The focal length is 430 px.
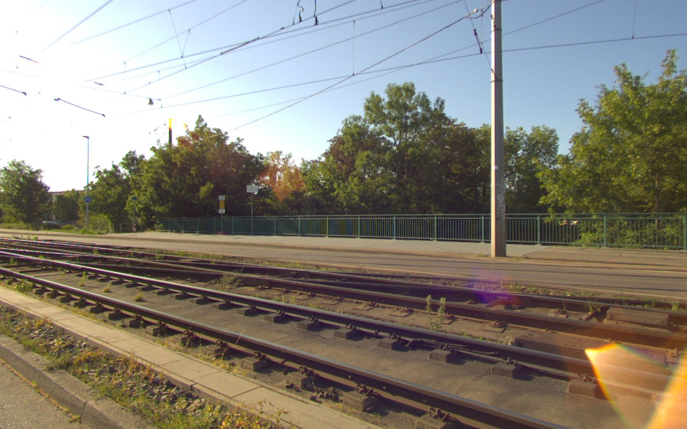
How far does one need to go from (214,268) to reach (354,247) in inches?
363

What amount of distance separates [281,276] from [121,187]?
46221 mm

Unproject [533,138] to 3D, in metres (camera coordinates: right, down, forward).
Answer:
(26.46, -10.34, 61.31)

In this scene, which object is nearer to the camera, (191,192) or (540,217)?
(540,217)

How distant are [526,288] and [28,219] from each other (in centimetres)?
5660

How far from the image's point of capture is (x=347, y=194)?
123 ft

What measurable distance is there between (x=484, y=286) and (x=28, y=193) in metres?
55.6

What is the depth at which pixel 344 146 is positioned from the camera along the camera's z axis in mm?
43239

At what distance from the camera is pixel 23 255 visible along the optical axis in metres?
15.7

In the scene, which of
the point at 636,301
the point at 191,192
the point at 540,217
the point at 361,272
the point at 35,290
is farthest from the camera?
the point at 191,192

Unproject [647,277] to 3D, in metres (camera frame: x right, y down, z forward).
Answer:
(6.38, 1.29, 9.34)

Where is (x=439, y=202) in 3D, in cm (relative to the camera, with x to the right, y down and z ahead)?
(918, -113, 4204)

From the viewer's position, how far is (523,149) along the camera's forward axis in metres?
63.9

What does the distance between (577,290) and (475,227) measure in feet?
106

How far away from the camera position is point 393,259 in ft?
42.5

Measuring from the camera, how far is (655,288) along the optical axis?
26.1ft

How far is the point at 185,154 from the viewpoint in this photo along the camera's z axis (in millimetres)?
35256

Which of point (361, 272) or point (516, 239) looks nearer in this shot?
point (361, 272)

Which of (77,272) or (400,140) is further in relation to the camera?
(400,140)

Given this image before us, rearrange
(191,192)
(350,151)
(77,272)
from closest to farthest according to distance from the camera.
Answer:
(77,272), (191,192), (350,151)

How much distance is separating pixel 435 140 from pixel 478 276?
39.1m

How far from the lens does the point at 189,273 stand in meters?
9.97

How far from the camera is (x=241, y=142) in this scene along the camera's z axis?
38513 millimetres
